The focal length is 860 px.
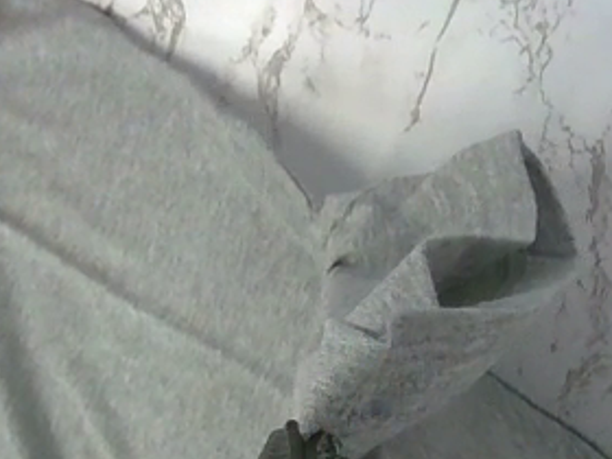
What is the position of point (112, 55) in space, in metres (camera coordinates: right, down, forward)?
(-0.095, -0.084, 0.434)

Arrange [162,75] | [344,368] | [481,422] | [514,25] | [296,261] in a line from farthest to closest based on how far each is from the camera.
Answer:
[162,75] → [296,261] → [514,25] → [481,422] → [344,368]

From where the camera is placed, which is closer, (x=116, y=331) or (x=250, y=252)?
(x=250, y=252)

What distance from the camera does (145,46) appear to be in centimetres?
42.4

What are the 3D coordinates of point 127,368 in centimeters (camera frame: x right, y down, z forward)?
(-8.8, 6.9, 41.7)

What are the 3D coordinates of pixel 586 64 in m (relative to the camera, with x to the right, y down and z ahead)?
(0.098, -0.057, 0.305)

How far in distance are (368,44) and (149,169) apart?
12.5 centimetres

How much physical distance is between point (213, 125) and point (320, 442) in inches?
10.88

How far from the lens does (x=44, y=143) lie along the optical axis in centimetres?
46.0

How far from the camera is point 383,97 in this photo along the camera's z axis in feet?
1.147

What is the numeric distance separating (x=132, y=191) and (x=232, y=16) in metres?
0.096

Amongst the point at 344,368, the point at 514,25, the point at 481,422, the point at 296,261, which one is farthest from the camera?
the point at 296,261

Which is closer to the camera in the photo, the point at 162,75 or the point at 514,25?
the point at 514,25

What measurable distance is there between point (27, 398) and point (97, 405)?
2.18 inches

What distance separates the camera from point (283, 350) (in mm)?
366

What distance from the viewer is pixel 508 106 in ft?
1.050

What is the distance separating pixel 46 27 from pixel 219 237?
16.3 centimetres

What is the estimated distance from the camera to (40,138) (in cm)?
46.2

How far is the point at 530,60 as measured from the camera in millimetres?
317

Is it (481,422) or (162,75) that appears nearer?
(481,422)

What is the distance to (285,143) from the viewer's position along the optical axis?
0.373 metres

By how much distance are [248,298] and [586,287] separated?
14.8 centimetres

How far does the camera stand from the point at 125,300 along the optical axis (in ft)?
1.377
